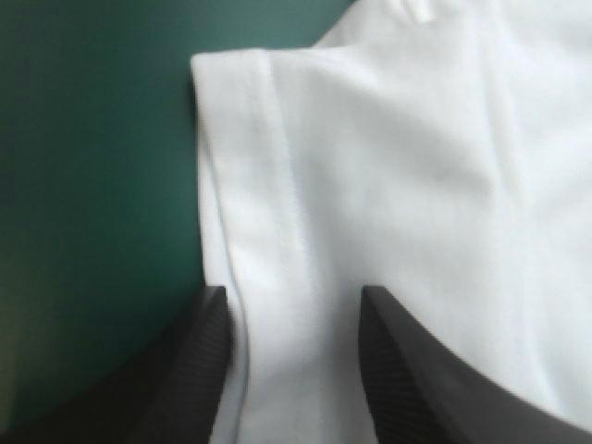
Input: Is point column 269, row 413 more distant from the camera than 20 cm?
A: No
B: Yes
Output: A: No
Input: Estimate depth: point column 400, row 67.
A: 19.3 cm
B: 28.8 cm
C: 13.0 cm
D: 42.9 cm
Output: C: 13.0 cm
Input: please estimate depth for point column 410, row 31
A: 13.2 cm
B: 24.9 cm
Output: A: 13.2 cm
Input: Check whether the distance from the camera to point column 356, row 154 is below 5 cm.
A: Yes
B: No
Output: B: No
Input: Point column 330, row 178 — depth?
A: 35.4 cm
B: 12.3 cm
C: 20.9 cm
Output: B: 12.3 cm
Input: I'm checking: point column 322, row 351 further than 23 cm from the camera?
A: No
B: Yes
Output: A: No
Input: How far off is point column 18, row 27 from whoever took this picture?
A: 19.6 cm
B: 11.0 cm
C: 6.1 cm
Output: B: 11.0 cm
